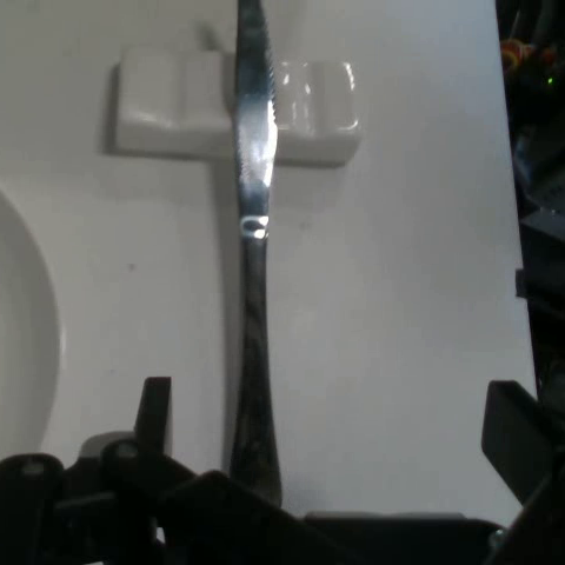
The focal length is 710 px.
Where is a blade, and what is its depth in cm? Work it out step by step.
Position in the image: (256, 88)
Endpoints: (235, 108), (273, 107)
Size in the image = √((273 - 235)² + (108 - 107)²) = 38 px
Actual size ≈ 1.5 cm
Distance = focal length · actual size / size in the image = 710 · 1.5 / 38 = 28.0 cm
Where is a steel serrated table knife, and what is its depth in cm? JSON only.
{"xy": [256, 470], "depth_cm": 25.9}
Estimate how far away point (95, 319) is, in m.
0.28
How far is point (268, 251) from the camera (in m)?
0.30
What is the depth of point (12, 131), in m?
0.30
